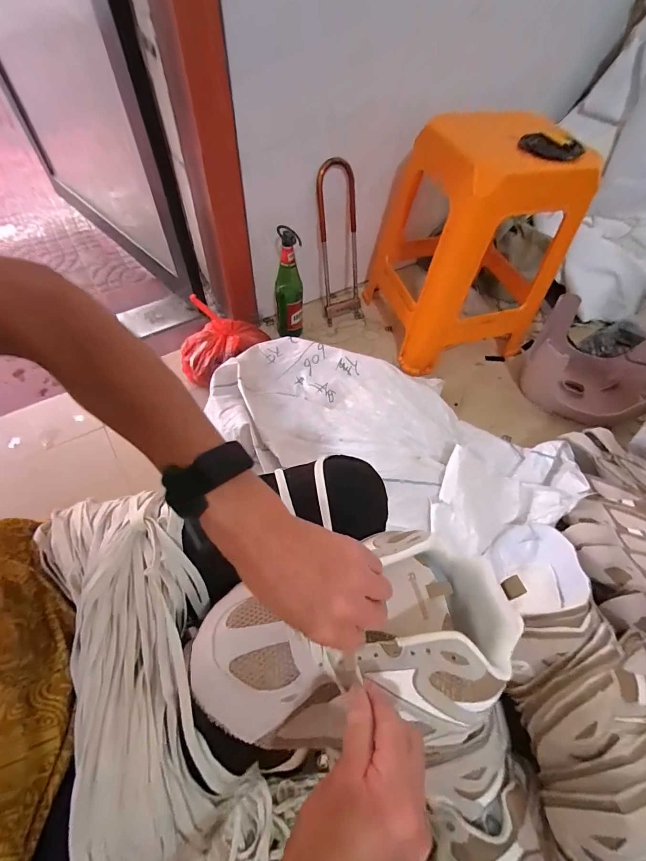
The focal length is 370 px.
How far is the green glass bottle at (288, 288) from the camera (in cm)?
93.0
